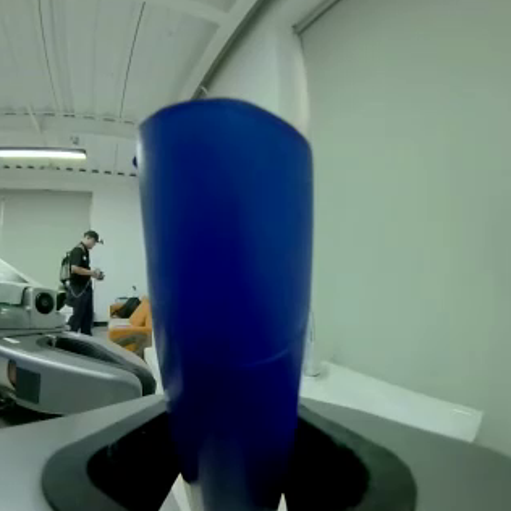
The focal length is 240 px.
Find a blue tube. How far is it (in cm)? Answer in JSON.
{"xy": [227, 327], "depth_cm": 5.8}
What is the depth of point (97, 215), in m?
4.150
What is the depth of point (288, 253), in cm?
5.9
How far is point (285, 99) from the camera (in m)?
1.004
